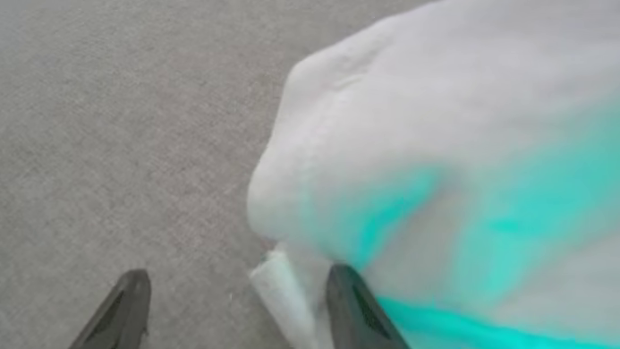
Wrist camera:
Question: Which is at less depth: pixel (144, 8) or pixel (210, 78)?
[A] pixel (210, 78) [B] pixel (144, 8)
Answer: A

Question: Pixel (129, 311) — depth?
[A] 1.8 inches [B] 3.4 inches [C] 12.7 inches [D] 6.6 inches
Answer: B

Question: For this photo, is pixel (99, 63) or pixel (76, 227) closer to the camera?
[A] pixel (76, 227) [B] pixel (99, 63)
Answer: A

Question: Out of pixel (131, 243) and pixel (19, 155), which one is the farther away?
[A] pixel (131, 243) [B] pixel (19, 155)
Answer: B

